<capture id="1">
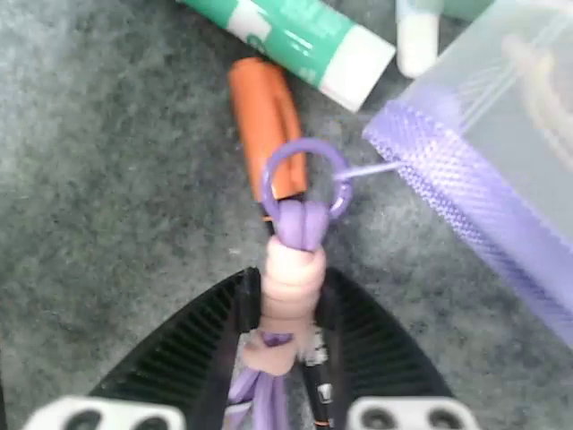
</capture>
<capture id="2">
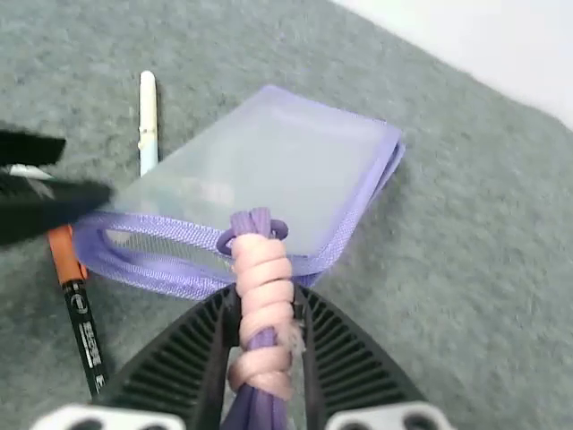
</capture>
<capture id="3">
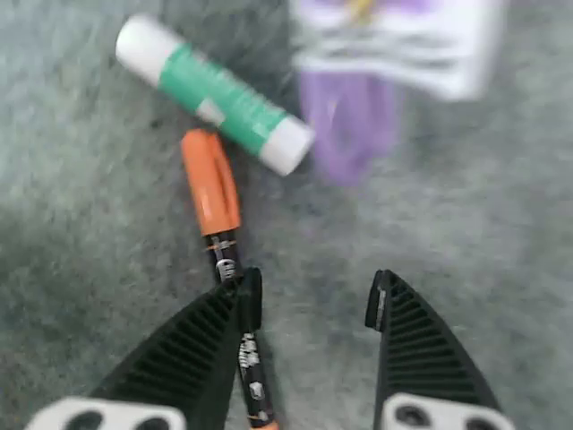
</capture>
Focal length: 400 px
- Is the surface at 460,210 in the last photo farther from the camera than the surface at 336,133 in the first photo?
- Yes.
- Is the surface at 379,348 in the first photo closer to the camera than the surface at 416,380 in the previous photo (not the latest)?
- Yes.
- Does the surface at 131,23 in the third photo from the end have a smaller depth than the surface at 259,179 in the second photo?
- Yes.
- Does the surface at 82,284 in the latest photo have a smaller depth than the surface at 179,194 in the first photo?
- No.
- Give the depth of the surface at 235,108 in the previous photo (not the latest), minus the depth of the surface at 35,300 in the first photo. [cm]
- 21.2 centimeters.
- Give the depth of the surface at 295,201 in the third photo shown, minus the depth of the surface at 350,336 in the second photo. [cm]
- 6.6 centimeters.
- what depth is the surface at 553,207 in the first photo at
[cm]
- 12.2 centimeters.
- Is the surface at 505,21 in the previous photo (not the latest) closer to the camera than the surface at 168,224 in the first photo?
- No.
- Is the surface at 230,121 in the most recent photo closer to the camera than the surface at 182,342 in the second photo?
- No.
